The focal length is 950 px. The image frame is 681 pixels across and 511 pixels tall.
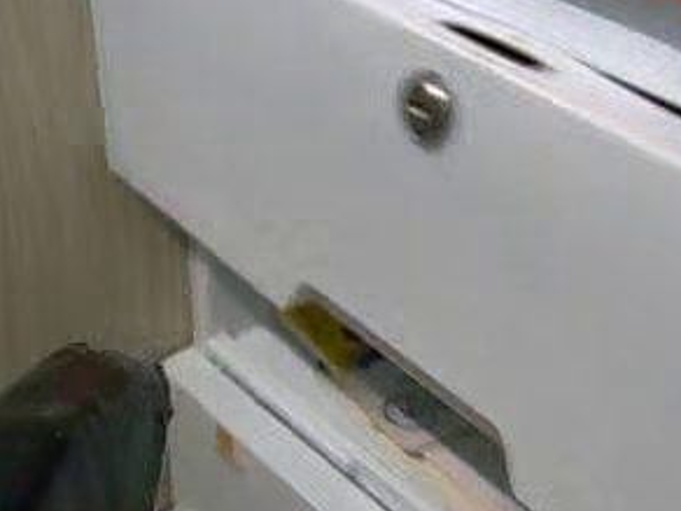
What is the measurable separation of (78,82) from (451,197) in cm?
22.4

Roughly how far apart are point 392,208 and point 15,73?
0.660ft

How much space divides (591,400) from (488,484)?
19.8cm

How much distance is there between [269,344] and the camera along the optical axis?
0.55 metres

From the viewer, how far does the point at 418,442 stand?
483 mm

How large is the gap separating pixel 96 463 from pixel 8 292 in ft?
1.37

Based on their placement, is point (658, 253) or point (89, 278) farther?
point (89, 278)

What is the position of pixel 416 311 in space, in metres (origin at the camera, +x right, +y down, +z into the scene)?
(0.026, 0.019, 0.320)

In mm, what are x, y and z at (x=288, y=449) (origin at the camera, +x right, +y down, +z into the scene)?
(-28, 104, 506)

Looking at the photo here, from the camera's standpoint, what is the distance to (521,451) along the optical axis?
0.30 metres

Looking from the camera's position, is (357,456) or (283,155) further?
(357,456)

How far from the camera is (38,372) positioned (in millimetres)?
87

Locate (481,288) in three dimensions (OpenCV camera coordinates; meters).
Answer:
(0.044, 0.010, 0.292)

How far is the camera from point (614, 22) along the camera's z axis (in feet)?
0.83

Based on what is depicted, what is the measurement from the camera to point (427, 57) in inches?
10.91

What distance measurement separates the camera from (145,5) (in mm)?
389

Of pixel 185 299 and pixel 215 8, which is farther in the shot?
pixel 185 299

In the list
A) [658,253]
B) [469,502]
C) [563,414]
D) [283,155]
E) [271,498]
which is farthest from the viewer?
[271,498]

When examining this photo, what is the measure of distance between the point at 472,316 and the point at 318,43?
0.10 meters

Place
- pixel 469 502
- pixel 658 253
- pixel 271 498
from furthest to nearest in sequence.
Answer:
pixel 271 498, pixel 469 502, pixel 658 253

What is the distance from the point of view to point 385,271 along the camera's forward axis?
0.33 m

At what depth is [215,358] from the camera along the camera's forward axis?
549 mm

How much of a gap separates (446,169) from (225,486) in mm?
329
